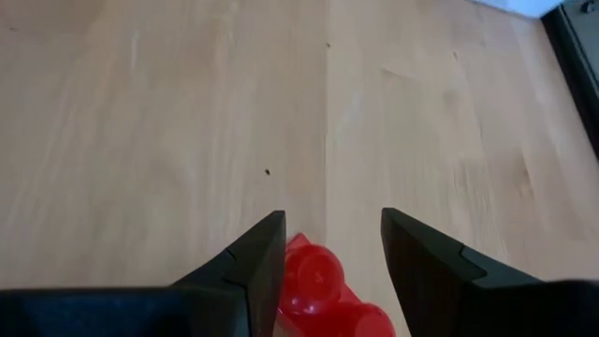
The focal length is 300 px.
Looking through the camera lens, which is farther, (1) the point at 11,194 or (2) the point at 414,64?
(2) the point at 414,64

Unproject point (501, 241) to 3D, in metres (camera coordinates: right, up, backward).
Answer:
(0.141, -0.050, -0.214)

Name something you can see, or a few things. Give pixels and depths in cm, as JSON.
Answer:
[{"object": "lone red block", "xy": [318, 282], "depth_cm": 11.9}]

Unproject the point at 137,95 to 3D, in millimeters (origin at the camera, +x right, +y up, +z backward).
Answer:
(-86, 40, -158)

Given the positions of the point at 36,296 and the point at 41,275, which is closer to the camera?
the point at 36,296

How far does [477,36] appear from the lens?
1.025ft

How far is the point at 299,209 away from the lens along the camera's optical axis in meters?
0.167

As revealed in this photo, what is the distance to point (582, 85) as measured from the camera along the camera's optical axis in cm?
33.3

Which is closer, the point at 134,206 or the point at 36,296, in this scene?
the point at 36,296

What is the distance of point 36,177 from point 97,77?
5.7cm

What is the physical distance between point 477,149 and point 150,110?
0.777 ft

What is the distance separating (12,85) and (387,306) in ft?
0.700

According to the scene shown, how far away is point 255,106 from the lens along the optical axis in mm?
182

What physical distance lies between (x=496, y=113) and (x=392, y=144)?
0.434ft

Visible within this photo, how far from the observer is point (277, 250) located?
0.089 metres

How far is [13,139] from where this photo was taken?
0.429 feet

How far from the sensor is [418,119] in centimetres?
23.0

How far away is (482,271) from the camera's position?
0.063 m
